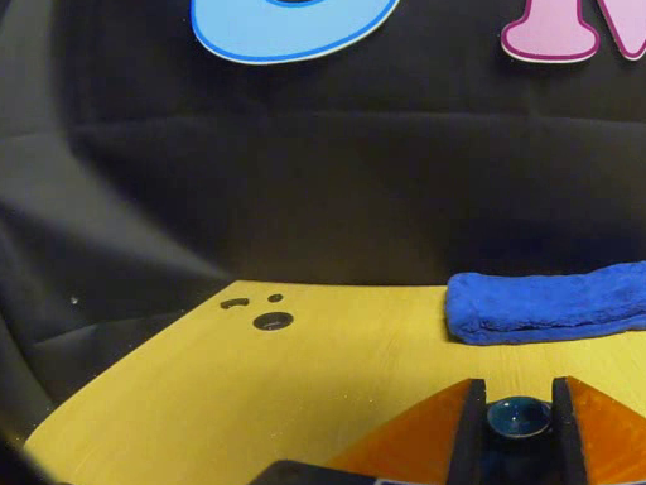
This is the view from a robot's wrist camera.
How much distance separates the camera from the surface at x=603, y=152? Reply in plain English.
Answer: The camera is separated from the surface at x=603, y=152 by 0.364 m.
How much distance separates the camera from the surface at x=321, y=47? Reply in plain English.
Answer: The camera is separated from the surface at x=321, y=47 by 0.402 m.
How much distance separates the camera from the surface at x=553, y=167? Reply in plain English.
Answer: The camera is separated from the surface at x=553, y=167 by 0.397 m.
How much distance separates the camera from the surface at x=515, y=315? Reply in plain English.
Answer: The camera is separated from the surface at x=515, y=315 by 0.388 m.
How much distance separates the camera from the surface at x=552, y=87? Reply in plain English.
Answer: The camera is separated from the surface at x=552, y=87 by 0.353 m.
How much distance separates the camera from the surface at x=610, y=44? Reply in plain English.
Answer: The camera is separated from the surface at x=610, y=44 by 0.303 m.
